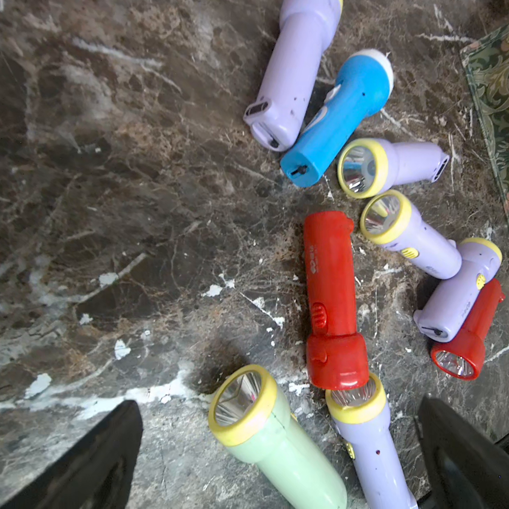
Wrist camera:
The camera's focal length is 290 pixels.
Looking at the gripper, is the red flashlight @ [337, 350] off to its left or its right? right
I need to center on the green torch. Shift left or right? left
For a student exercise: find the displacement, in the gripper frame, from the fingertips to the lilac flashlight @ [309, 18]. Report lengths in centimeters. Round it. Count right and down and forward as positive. +2, -14, +19
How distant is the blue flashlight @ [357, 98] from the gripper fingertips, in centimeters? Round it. 22
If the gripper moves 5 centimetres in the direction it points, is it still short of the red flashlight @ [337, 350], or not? yes
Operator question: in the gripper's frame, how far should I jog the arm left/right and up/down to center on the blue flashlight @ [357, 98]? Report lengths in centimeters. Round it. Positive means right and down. +6, -9
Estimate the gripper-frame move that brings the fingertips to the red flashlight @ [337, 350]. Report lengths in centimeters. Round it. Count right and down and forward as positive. +4, +6, +9
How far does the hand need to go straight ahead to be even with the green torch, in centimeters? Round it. 4
